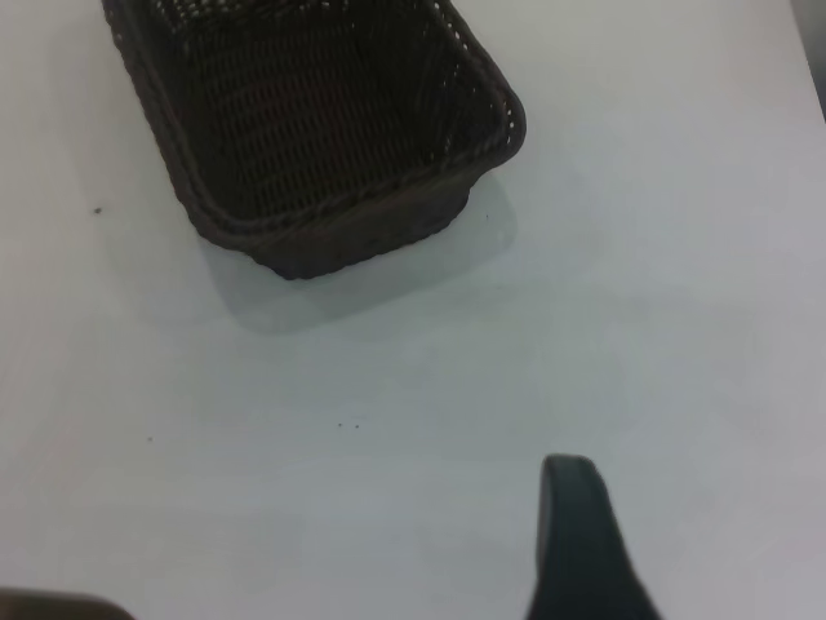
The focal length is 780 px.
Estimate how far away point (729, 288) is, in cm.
51.0
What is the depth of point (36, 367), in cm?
46.8
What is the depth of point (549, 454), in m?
0.450
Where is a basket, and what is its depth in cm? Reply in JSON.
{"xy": [324, 131], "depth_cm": 55.7}
